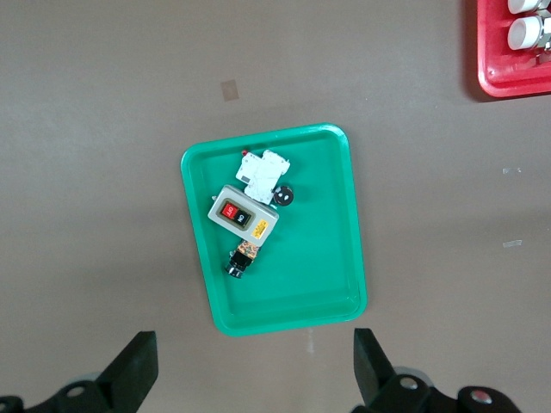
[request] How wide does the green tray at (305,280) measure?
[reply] approximately 25.9 centimeters
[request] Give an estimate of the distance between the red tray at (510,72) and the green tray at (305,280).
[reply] approximately 46.3 centimeters
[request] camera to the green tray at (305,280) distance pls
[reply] approximately 58.0 centimeters
